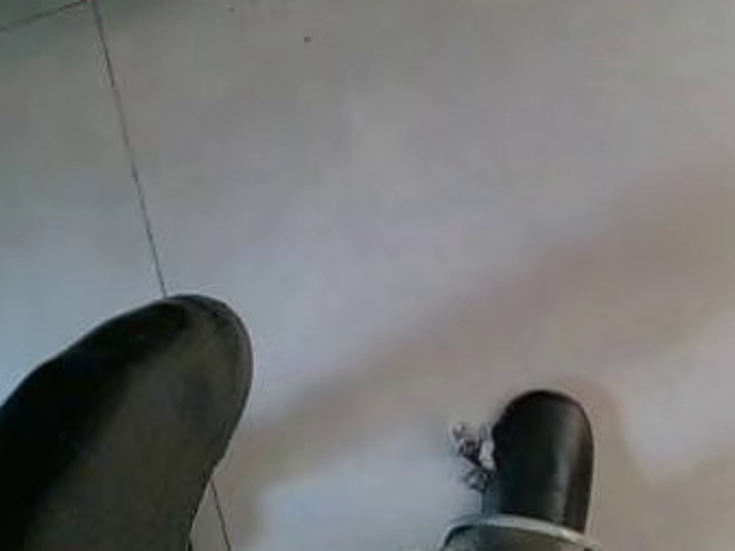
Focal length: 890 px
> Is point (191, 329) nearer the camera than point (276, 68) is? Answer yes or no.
yes
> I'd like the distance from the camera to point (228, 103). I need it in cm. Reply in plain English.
From the viewpoint of this photo, point (228, 103) is 65 cm away.
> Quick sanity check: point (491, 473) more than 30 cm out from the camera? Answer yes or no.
yes
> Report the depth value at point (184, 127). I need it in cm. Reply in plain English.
The distance from the camera to point (184, 127) is 66 cm.
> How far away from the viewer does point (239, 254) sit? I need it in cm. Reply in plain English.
Point (239, 254) is at a depth of 65 cm.
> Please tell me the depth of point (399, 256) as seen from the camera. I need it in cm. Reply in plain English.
Point (399, 256) has a depth from the camera of 62 cm.
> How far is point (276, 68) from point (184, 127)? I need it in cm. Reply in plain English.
The 3D distance between point (276, 68) and point (184, 127) comes to 8 cm.
